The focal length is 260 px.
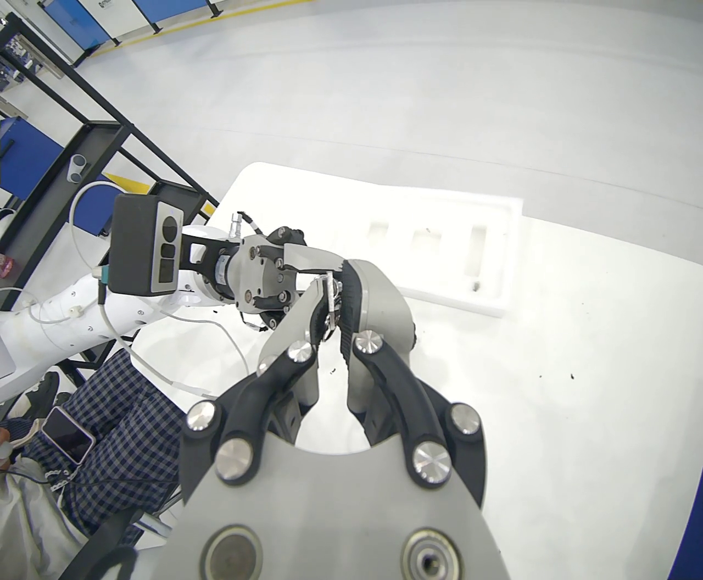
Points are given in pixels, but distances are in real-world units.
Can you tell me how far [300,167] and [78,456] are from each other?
1.47m

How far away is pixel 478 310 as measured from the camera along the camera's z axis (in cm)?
42.2

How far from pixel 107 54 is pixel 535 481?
20.562 feet

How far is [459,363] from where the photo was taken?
411mm

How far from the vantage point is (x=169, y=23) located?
326.9 cm

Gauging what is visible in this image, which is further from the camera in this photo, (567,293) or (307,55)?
(307,55)

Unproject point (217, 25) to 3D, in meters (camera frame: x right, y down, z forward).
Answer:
(-1.423, -2.862, 2.748)

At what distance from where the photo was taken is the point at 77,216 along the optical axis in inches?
63.13

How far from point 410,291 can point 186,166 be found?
200.5 centimetres

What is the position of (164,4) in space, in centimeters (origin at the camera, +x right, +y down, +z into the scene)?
(-227.8, -349.5, 296.1)

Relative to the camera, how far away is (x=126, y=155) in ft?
3.40

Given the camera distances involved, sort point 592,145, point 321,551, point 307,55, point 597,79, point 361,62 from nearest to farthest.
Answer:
point 321,551, point 592,145, point 597,79, point 361,62, point 307,55

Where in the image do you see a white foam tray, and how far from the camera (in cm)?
(457, 258), 44.2 cm

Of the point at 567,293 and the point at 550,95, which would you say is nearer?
the point at 567,293

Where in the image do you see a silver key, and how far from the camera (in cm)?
[329,300], 11.5 cm

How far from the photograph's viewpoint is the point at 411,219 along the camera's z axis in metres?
0.49

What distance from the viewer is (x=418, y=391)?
72 mm

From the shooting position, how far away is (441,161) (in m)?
1.25

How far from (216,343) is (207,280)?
0.33 m
